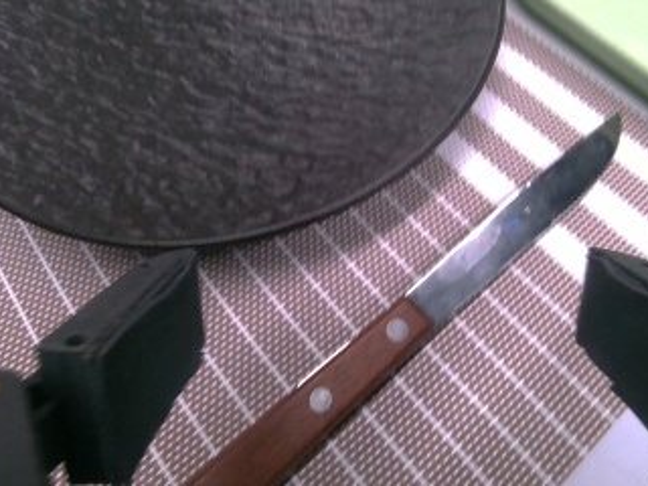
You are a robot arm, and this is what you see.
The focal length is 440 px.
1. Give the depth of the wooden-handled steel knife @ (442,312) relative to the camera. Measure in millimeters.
about 130 mm
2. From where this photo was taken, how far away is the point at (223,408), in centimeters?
about 12.9 cm
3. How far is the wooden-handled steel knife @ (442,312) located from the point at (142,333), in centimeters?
about 8.8 cm
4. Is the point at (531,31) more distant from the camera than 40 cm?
no
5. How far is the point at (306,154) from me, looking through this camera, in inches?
about 5.5 in
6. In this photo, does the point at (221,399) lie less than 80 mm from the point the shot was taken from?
no
